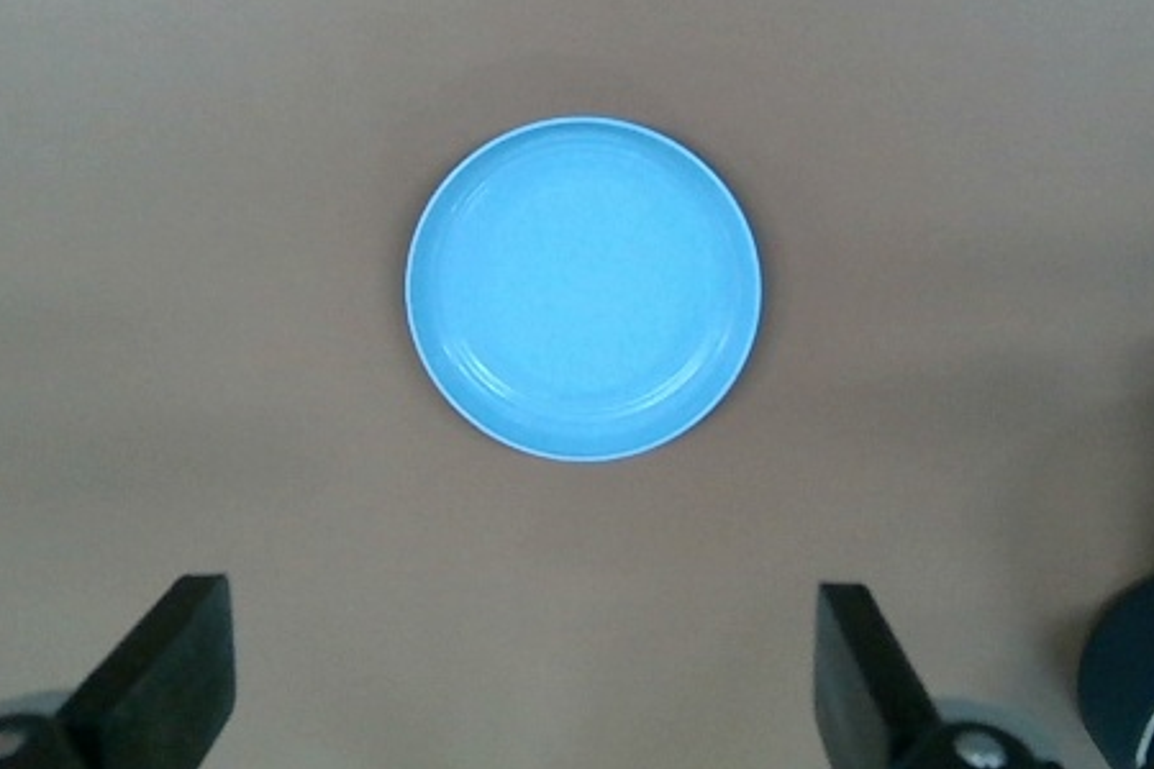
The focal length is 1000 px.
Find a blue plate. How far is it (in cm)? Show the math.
Location: (580, 288)
Edge pixels: (403, 290), (762, 290)
Size in the image = 762 − 403 = 359 px
Actual size ≈ 20.3 cm
Distance = focal length × actual size / size in the image = 1000 × 20.3 / 359 = 56.5 cm
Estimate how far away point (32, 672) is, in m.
0.640
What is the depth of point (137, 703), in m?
0.118
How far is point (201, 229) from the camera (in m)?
0.578
